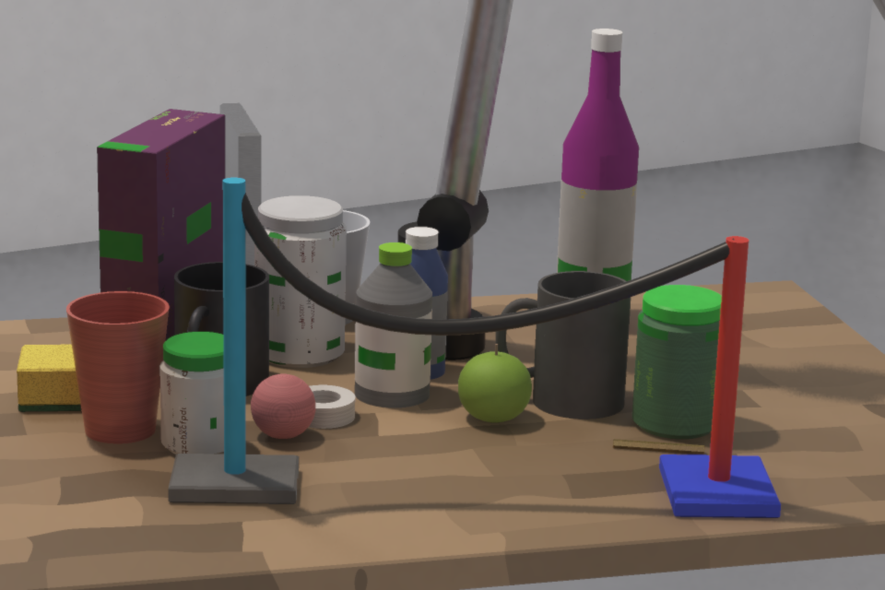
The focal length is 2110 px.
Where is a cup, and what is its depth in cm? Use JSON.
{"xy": [118, 362], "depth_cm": 179.6}
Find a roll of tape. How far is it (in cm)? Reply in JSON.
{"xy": [333, 407], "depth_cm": 187.3}
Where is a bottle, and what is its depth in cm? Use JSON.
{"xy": [599, 172], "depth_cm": 208.1}
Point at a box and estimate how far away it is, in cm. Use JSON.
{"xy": [160, 202], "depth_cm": 195.4}
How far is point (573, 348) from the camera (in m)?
1.893
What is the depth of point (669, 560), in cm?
168.4
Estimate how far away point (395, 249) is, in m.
1.908
